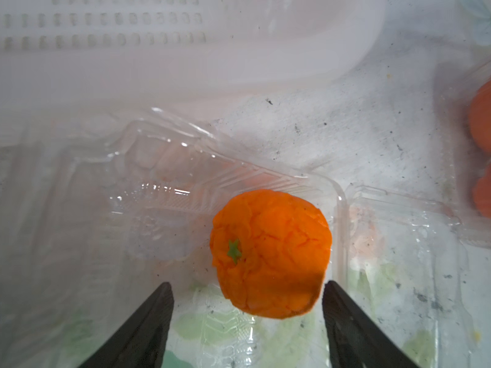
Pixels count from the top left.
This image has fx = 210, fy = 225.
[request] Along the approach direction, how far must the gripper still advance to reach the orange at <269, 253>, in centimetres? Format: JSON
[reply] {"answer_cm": 0.7}
